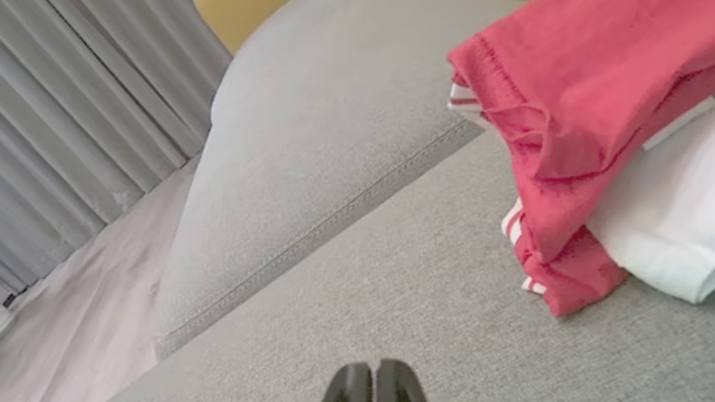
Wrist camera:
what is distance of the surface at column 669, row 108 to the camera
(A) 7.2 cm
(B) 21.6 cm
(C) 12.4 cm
(B) 21.6 cm

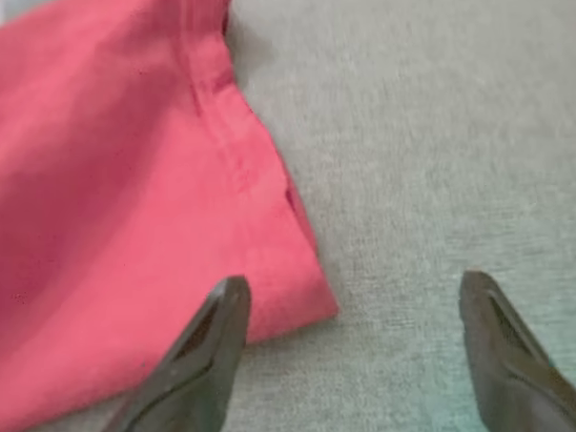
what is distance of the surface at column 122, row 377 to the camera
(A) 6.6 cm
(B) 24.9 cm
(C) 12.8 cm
(C) 12.8 cm

